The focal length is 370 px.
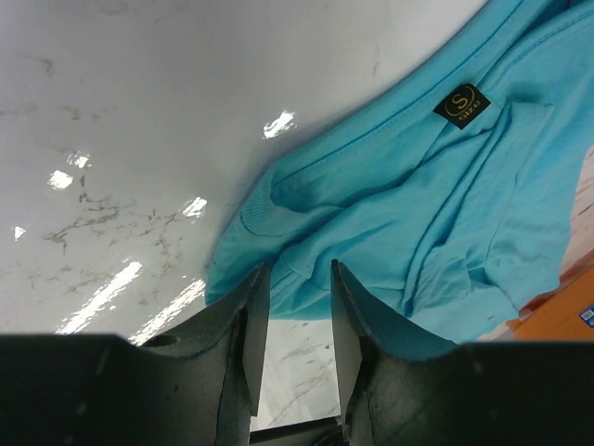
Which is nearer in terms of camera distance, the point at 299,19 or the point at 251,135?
the point at 299,19

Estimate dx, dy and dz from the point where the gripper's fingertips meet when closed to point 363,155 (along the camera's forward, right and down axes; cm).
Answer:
(0.9, 2.8, -4.8)

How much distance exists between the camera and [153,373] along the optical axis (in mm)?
42

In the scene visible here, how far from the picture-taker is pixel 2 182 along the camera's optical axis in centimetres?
10.1

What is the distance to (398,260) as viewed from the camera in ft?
0.765

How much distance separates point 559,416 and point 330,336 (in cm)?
29.4

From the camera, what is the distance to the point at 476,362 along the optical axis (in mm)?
33

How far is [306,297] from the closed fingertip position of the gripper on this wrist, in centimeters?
4.5

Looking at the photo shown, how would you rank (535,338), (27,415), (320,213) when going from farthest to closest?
(535,338) > (320,213) > (27,415)

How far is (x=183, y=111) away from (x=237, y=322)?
6.6 centimetres

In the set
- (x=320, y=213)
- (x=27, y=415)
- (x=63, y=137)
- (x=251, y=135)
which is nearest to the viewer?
(x=27, y=415)

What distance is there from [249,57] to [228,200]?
5.7cm

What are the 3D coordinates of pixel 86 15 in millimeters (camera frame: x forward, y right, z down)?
(83, -50, -49)

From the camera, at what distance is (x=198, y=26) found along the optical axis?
96mm

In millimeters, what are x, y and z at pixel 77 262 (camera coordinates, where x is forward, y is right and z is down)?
(132, -83, 14)

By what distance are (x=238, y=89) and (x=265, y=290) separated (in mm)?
67

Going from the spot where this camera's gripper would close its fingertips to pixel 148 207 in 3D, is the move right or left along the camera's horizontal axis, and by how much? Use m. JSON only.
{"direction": "left", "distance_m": 0.054}

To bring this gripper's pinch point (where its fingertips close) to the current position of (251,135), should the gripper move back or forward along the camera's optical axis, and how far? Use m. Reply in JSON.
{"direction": "back", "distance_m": 0.021}

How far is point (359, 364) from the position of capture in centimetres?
7.5

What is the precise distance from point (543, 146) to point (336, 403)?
444 millimetres

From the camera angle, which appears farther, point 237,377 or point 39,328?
point 39,328

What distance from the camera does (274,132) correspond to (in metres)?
0.132

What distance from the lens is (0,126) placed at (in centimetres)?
9.1

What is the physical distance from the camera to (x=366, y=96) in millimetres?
140

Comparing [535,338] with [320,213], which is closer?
[320,213]

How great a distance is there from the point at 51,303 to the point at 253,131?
0.340ft

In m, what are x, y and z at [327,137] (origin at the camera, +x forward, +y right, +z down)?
(0.141, 0.010, -0.033)
